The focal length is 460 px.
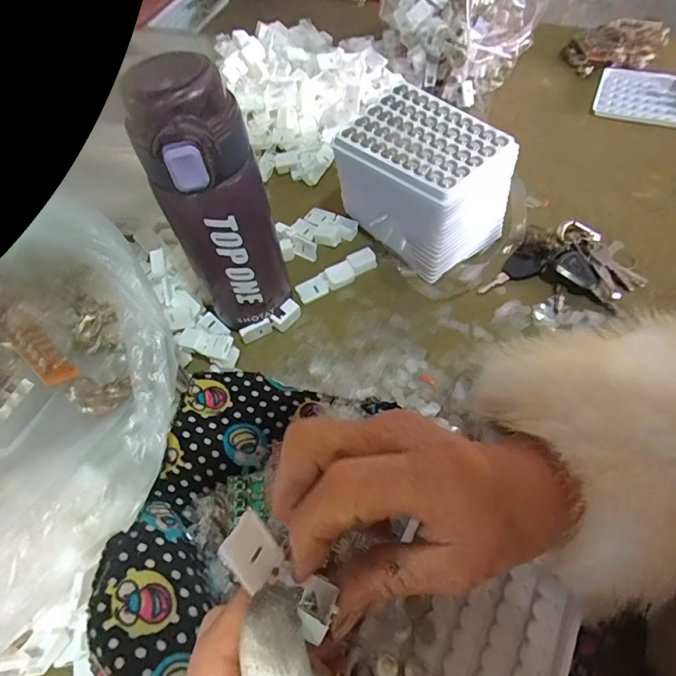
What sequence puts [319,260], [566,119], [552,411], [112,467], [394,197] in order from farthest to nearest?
[566,119] > [319,260] > [394,197] > [112,467] > [552,411]

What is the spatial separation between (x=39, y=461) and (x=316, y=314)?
0.748 feet

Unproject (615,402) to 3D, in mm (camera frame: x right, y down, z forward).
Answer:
(133, 31, 218)

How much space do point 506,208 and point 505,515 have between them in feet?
1.03

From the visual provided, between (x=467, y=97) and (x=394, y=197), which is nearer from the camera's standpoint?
(x=394, y=197)

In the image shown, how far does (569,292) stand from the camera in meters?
0.39

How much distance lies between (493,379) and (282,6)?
88.4 centimetres

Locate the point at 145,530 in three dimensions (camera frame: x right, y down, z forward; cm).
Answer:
(-11.4, 11.4, 27.1)

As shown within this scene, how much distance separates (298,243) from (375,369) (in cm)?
15.6

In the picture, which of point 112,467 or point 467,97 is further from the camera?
point 467,97

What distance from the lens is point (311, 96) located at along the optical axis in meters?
0.53

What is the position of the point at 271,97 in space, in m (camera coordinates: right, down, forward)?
(-0.079, -0.284, 0.538)

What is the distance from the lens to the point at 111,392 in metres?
0.30

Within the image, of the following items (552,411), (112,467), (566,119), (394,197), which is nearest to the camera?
(552,411)

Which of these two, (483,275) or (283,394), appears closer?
(283,394)

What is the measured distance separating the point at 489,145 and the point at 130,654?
403 mm

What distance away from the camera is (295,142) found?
52.0cm

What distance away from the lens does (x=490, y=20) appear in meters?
0.51

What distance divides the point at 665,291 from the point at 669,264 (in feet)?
0.11

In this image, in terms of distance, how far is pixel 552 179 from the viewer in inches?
19.12

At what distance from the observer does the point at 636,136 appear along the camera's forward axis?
0.50 m

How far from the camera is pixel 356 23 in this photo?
0.72m

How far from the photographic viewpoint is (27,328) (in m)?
0.32
